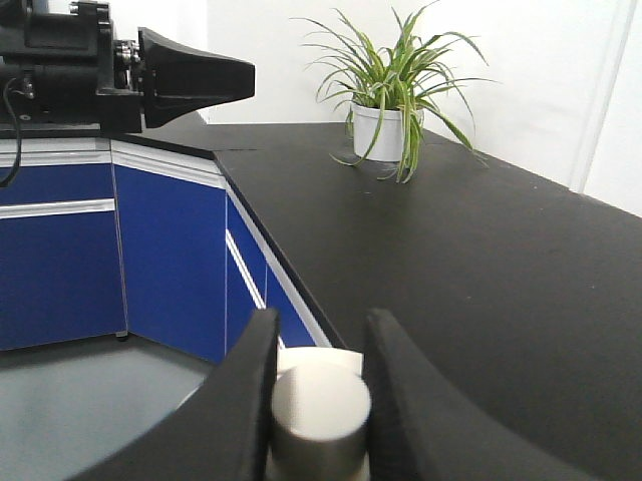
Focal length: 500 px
From the viewpoint of this photo, pixel x=162, y=385 is 1.57m away.
Along the camera's viewing axis, pixel x=304, y=433 is 0.09m out.
The straight-line distance between pixel x=38, y=451 and pixel x=484, y=193 is 1.32m.
From the lens, pixel x=484, y=193 is about 1.06m away.
Measured from the camera, pixel x=137, y=433 is 1.40m away.
The real-world distance between pixel x=139, y=385 and pixel x=137, y=433 is approximately 0.19m.
Pixel x=281, y=374 is at a depth of 0.10m.
